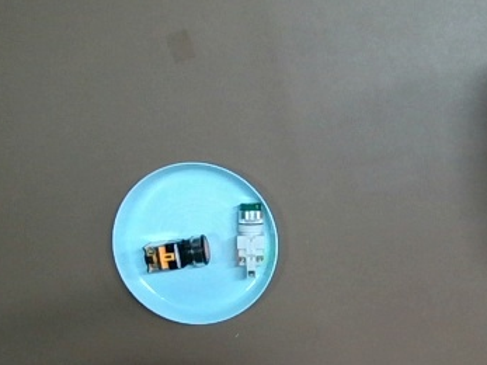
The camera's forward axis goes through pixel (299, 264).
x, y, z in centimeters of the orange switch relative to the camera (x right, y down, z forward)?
(-14.0, -0.7, 61.3)
